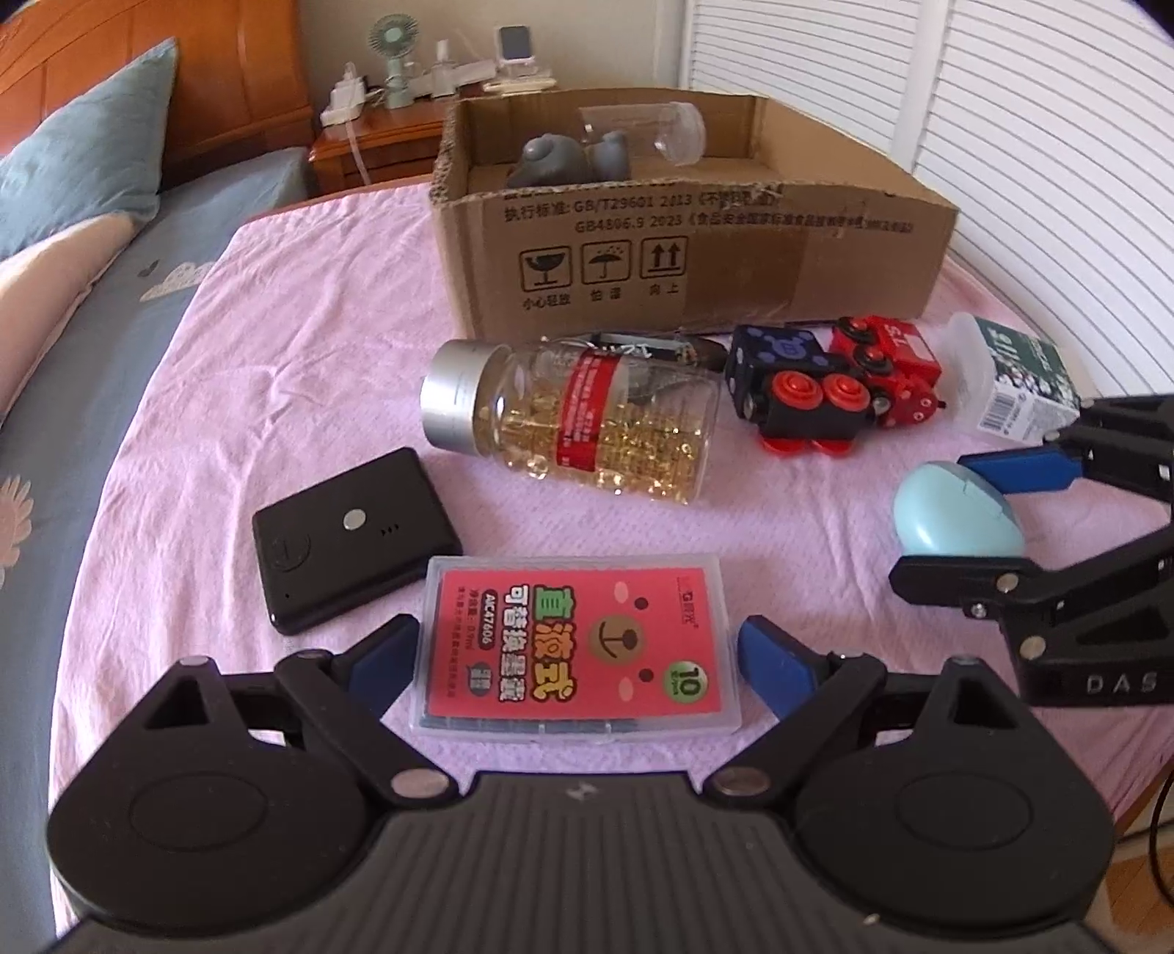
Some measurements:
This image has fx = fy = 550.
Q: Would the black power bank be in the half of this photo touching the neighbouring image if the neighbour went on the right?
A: no
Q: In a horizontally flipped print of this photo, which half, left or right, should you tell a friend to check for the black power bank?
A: right
